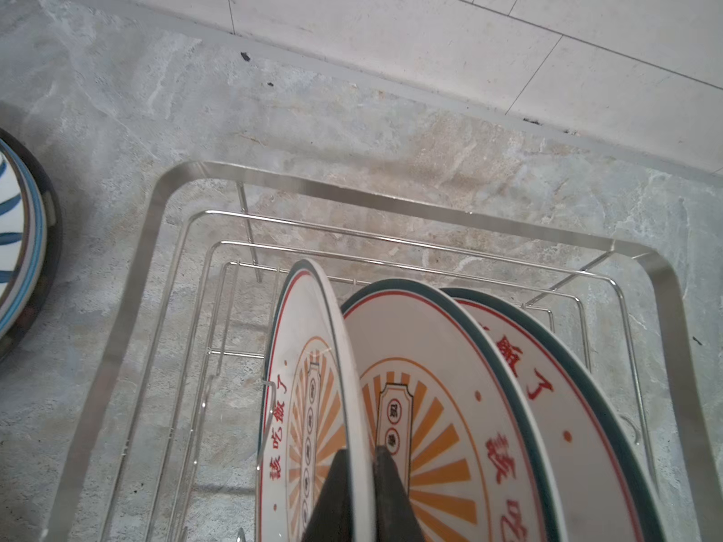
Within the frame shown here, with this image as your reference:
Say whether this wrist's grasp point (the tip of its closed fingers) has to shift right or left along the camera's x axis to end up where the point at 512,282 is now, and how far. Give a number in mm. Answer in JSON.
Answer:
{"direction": "right", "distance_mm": 150}

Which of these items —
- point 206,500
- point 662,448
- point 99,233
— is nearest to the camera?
point 206,500

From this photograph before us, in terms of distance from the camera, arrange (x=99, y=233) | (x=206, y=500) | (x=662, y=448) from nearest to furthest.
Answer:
(x=206, y=500), (x=99, y=233), (x=662, y=448)

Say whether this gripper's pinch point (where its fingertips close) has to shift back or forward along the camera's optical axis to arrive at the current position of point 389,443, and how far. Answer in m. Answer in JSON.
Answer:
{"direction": "forward", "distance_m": 0.045}

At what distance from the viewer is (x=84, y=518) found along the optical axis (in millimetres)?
188

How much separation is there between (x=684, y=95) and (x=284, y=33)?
0.44 m

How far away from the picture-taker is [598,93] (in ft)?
1.17

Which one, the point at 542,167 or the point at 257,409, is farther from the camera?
the point at 542,167

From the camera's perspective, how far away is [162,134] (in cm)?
27.7

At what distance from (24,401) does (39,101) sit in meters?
0.23

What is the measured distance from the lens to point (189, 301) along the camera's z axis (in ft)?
0.79

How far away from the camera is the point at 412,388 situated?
0.14 m

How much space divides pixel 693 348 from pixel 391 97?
0.40 metres

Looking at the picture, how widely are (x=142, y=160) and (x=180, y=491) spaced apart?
25.0cm

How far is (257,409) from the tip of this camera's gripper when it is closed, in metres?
0.16

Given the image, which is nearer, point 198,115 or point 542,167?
point 198,115

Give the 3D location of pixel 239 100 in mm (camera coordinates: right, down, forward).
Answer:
(-119, -154, 302)

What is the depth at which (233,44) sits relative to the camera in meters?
0.32

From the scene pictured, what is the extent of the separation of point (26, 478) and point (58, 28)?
35.4 cm

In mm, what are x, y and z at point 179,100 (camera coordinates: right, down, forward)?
(-170, -147, 290)

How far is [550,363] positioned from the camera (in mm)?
128

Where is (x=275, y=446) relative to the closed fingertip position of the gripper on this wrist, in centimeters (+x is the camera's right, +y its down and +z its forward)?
(-5.3, 4.7, 9.2)

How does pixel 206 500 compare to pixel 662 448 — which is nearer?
pixel 206 500

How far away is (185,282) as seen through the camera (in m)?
0.24

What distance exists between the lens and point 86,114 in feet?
0.88

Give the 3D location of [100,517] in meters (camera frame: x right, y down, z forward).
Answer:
(-0.173, 0.152, 0.190)

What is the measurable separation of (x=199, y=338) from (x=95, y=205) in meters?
0.14
